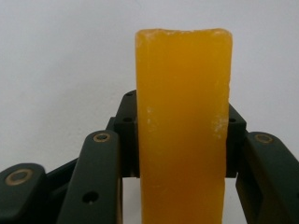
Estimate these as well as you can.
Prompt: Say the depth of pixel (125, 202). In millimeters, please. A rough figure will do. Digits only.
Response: 163

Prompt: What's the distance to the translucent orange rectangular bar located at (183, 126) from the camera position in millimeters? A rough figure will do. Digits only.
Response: 73

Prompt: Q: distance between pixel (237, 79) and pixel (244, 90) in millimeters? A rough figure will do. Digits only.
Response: 11

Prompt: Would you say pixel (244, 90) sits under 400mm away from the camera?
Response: Yes.

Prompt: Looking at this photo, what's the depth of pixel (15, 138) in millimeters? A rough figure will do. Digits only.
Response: 173

